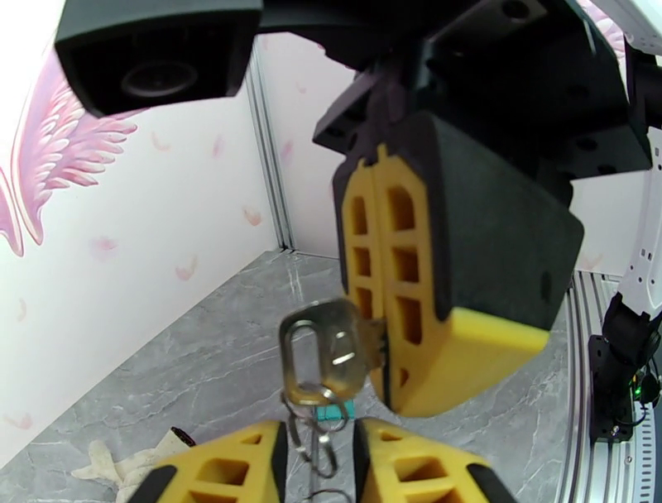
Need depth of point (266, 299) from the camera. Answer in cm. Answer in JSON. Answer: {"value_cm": 68.8}
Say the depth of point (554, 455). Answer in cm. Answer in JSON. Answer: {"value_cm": 27.5}
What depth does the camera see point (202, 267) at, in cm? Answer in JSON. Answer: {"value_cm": 73.6}
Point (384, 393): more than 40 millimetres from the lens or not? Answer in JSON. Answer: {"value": true}
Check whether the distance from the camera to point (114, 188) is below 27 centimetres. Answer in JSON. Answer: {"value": false}
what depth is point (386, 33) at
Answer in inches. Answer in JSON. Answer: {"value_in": 3.1}
